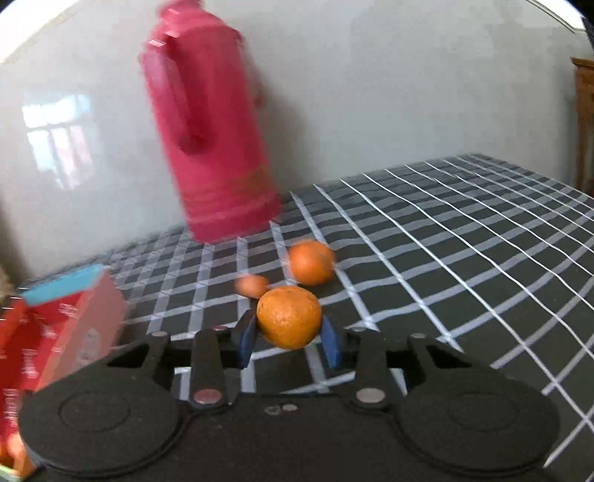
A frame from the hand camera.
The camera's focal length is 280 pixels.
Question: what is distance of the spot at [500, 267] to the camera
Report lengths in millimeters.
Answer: 198 millimeters.

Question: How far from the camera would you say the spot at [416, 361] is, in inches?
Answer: 3.0 inches.

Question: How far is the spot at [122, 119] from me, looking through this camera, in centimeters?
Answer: 38.5 centimeters.

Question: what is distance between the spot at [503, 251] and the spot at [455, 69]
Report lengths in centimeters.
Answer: 48.5 centimeters.

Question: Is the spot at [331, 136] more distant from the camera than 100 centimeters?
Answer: No.

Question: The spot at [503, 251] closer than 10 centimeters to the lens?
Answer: No.

